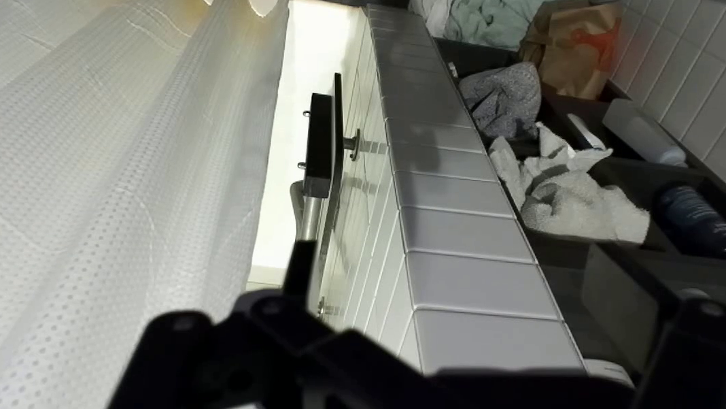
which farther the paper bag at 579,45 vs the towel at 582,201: the paper bag
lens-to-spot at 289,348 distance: 10.0 centimetres
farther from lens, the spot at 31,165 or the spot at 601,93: the spot at 601,93
